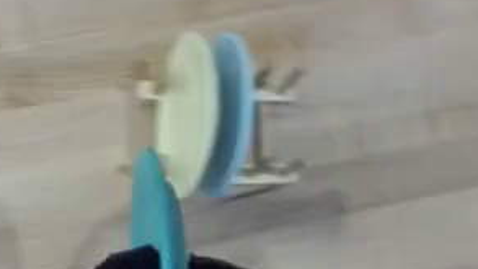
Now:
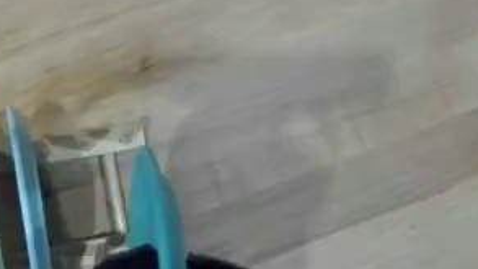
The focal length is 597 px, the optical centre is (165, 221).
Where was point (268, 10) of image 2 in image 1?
[392, 19]
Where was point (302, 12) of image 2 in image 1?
[418, 24]
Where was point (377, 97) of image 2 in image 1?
[469, 97]
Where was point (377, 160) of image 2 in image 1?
[466, 145]
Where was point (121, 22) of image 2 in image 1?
[282, 9]
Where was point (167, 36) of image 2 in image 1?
[315, 25]
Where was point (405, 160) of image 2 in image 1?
out of view
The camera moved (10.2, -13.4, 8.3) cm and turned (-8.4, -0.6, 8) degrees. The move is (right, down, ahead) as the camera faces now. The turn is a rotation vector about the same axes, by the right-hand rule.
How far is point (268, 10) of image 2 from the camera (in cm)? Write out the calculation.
Match in image 1: (392, 19)
Lens distortion: small
Without the rotation = (392, 19) rotated by (8.4, 0.6, -8) degrees = (376, -118)
Disparity in y = -118 - 10 = -128 px
Pixels from centre = -118 - 221 = -339 px
Depth = (focal length * move down - pixels from centre * move ahead) / disparity = (597 * (-13.4) - (-339) * 8.3) / (-128) = (-7999.8 - (-2813.7)) / (-128) = -5186.1 / (-128) = 40.5 cm
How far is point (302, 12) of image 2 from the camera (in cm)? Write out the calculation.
Match in image 1: (418, 24)
Lens distortion: small
Without the rotation = (418, 24) rotated by (8.4, 0.6, -8) degrees = (404, -117)
Disparity in y = -117 - 12 = -129 px
Pixels from centre = -117 - 221 = -338 px
Depth = (focal length * move down - pixels from centre * move ahead) / disparity = (597 * (-13.4) - (-338) * 8.3) / (-129) = (-7999.8 - (-2805.4)) / (-129) = -5194.4 / (-129) = 40.3 cm
